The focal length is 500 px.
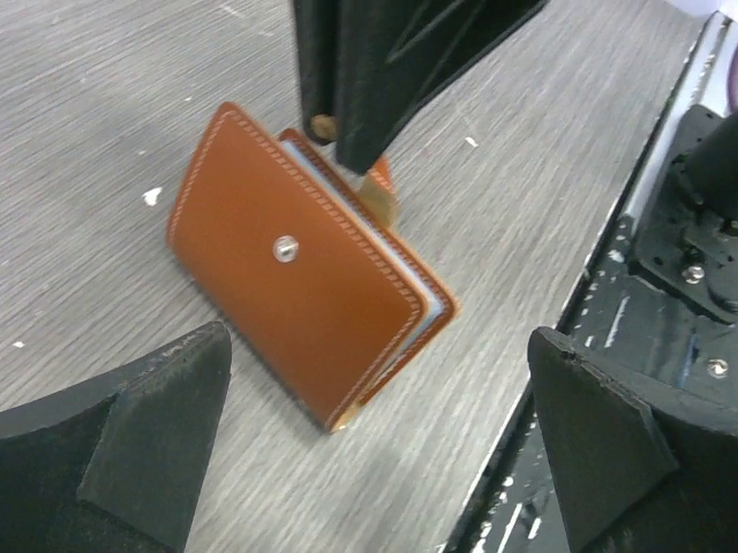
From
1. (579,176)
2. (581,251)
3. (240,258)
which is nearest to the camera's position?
(240,258)

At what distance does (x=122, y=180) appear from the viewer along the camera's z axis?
9.17 inches

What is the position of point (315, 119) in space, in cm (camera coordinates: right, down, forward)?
(-1.6, -4.9, 15.5)

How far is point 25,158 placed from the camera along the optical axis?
227 mm

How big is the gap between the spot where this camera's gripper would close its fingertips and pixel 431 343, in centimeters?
8.3

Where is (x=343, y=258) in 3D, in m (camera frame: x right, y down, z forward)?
(-0.008, -0.006, 0.158)

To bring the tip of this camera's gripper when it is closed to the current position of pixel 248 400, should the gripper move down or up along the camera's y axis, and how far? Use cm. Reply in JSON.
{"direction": "down", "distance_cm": 3.0}

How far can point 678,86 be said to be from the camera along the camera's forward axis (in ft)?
1.334

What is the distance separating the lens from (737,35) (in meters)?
0.488

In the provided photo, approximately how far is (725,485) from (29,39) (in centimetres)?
33.4

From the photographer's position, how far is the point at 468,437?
209 mm

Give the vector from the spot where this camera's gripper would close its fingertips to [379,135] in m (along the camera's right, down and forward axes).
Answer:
(0.000, -0.061, 0.001)

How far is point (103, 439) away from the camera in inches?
3.28

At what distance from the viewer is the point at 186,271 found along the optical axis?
0.217 m

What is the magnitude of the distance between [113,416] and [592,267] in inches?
10.26

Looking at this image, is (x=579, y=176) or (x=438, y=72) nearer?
(x=438, y=72)

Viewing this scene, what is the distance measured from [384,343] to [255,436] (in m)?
0.072

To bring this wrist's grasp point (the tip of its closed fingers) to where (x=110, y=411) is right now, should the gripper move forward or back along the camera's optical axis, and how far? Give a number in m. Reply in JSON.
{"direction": "back", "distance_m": 0.064}

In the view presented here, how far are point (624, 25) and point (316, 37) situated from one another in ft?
1.370

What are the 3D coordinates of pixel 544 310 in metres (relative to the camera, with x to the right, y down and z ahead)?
(0.090, 0.017, 0.252)

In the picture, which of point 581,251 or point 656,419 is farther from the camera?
point 581,251

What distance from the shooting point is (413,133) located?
0.973ft

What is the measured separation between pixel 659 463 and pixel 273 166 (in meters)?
0.136

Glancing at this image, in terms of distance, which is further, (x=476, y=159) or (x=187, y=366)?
(x=476, y=159)

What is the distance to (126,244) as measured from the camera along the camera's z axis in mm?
217

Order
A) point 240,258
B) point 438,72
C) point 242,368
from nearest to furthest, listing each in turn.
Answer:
point 438,72 → point 240,258 → point 242,368

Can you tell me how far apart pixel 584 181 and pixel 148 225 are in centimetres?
25.5
